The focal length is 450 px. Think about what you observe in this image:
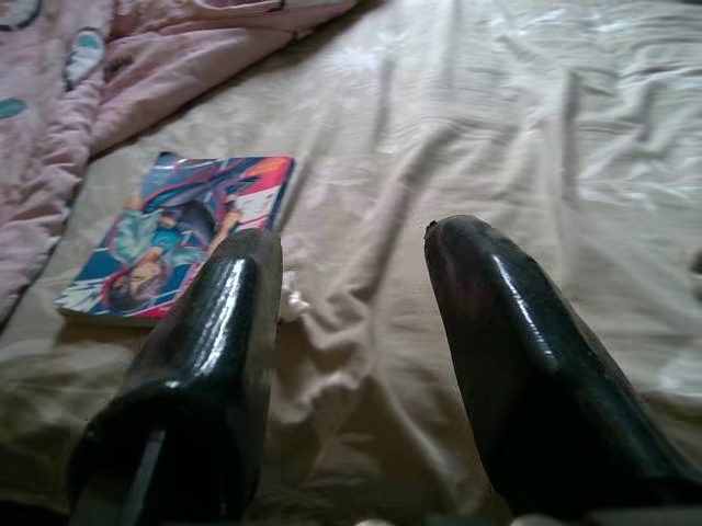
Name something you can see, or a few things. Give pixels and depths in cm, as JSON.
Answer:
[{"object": "book", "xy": [174, 235], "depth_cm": 39.1}]

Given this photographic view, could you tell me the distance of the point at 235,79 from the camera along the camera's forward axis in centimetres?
61.3

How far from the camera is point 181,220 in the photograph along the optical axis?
40.4 cm

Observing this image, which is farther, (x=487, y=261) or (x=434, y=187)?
(x=434, y=187)

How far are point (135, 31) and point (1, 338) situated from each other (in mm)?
513

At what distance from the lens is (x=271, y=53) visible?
2.120 ft

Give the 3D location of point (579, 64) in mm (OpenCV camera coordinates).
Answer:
(303, -257, 570)

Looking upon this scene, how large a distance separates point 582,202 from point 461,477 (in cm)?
26.6

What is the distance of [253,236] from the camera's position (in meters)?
0.083

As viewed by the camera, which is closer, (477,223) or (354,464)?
(477,223)

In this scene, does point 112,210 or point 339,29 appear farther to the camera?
point 339,29

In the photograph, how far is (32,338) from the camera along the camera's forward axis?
1.137 feet

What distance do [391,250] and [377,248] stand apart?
1.1cm

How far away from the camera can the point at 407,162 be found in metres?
0.448

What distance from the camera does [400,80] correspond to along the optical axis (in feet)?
1.881

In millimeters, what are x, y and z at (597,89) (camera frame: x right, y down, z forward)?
(301, -207, 526)

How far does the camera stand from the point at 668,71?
21.44 inches

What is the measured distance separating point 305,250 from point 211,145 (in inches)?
8.64
